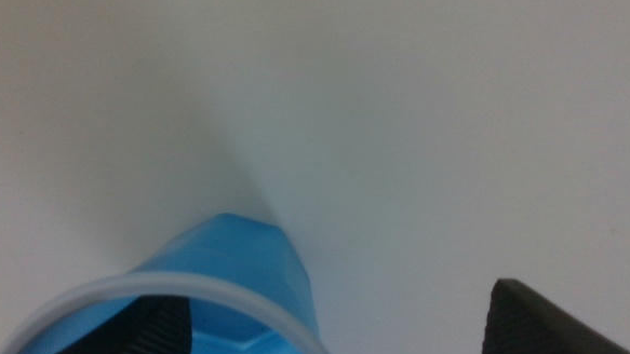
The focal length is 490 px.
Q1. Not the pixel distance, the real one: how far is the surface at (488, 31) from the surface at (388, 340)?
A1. approx 4.5 inches

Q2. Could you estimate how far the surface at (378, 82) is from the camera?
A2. I'd estimate 6.2 inches.

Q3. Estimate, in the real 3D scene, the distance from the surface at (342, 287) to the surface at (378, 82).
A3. About 2.9 inches, straight-line.

